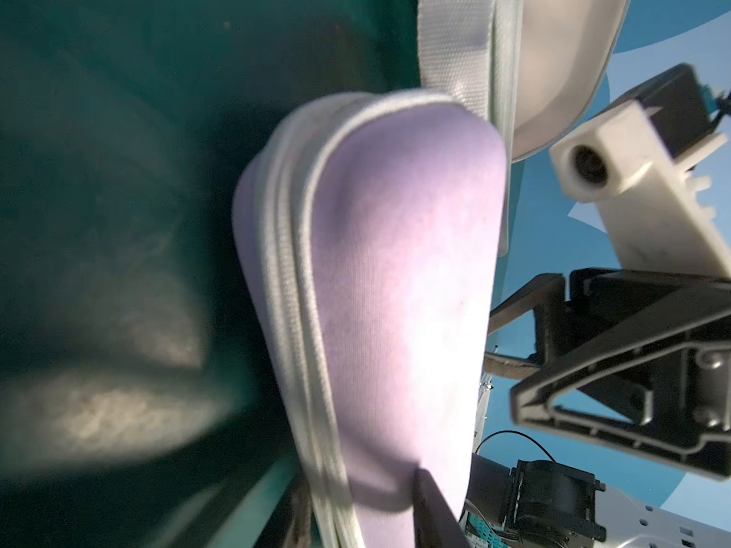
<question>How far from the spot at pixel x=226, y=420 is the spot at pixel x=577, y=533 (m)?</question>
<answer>0.381 m</answer>
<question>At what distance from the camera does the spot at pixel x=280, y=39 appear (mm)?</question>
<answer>65 mm</answer>
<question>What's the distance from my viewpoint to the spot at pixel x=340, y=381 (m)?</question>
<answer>0.064 m</answer>
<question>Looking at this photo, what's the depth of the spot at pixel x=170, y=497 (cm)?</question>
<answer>6.6 cm</answer>
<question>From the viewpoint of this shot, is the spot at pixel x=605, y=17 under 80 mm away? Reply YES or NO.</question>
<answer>NO</answer>
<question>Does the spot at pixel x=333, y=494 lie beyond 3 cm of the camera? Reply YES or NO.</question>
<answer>YES</answer>
